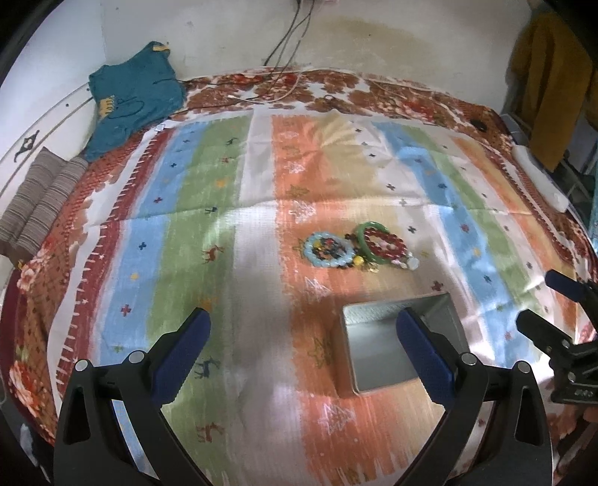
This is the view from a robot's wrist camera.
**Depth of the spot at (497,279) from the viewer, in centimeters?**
approx. 32 cm

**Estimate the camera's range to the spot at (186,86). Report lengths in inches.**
approx. 27 in

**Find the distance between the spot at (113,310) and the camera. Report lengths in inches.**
approx. 9 in

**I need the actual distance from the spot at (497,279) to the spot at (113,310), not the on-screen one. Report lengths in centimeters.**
approx. 66 cm

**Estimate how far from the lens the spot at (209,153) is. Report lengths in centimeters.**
approx. 46 cm

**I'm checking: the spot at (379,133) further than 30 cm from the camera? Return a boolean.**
true

